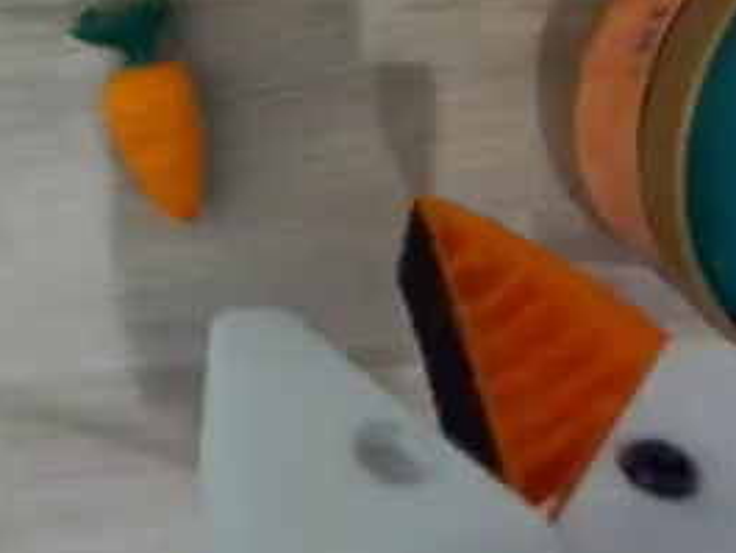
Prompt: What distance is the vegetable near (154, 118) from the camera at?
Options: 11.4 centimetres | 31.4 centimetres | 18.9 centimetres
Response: 31.4 centimetres

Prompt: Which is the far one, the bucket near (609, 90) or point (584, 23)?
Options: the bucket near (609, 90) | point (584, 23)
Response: point (584, 23)

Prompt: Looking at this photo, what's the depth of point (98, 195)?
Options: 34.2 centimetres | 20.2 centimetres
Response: 34.2 centimetres

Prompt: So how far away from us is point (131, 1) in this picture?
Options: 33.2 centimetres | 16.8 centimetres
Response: 33.2 centimetres

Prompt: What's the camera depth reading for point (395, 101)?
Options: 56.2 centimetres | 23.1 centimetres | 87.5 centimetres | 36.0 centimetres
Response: 36.0 centimetres

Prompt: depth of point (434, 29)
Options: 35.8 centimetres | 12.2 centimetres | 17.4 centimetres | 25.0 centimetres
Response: 35.8 centimetres

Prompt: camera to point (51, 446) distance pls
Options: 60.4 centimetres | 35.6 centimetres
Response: 35.6 centimetres

